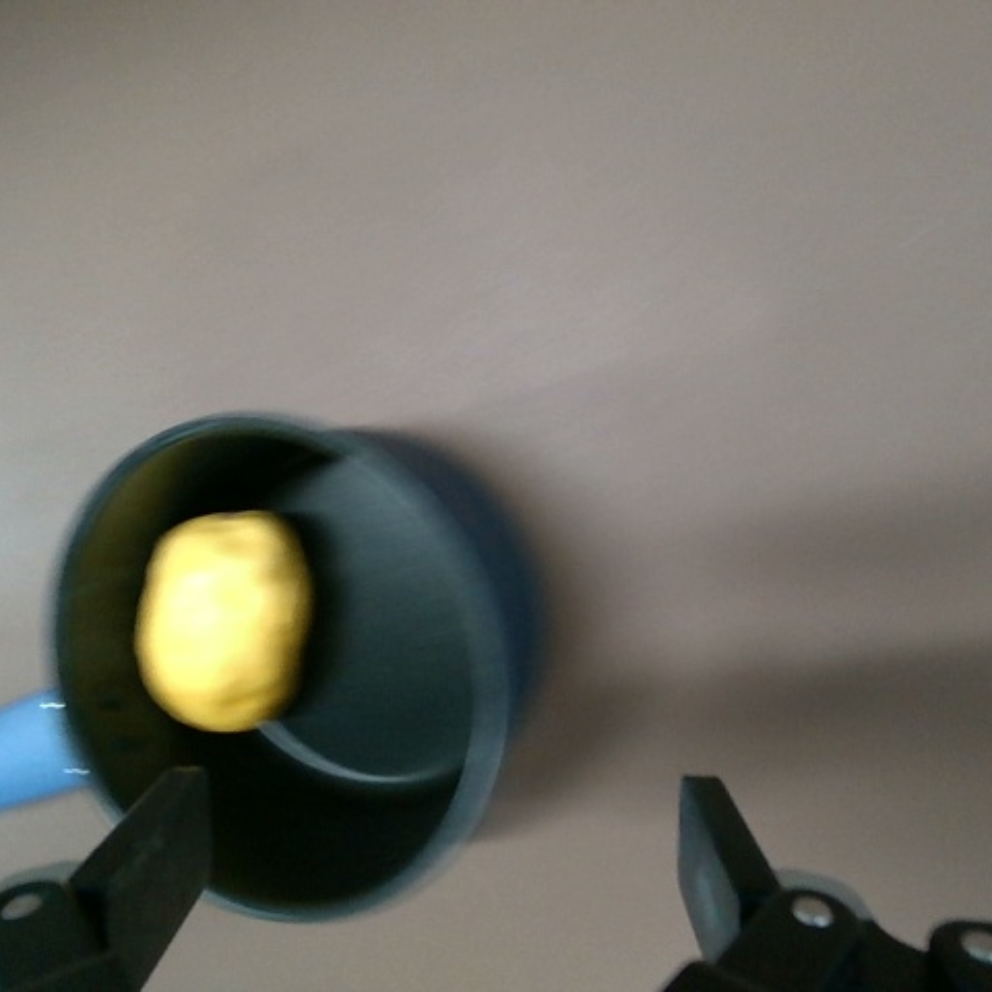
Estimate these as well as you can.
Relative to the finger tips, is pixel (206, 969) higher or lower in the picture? lower
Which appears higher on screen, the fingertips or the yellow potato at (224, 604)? the yellow potato at (224, 604)
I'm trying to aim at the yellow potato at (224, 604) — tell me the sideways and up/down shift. 9.6cm to the left, 0.2cm up
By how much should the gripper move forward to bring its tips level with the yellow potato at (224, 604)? roughly 14.9cm
